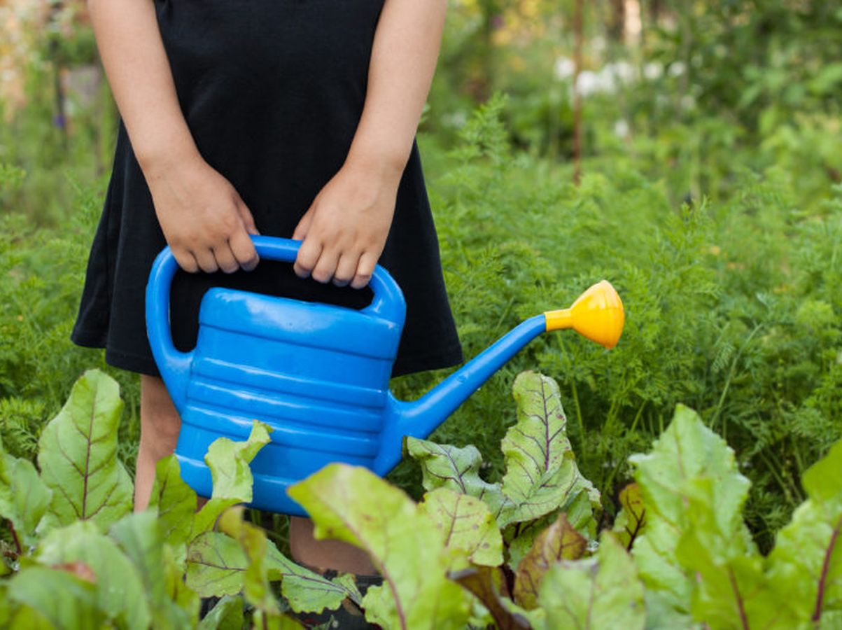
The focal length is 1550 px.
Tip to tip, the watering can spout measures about 28 cm.
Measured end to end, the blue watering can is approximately 42 cm.
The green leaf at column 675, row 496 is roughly 8 cm across.
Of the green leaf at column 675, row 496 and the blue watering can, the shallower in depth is the green leaf.
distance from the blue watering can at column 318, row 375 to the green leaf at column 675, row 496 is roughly 37 cm
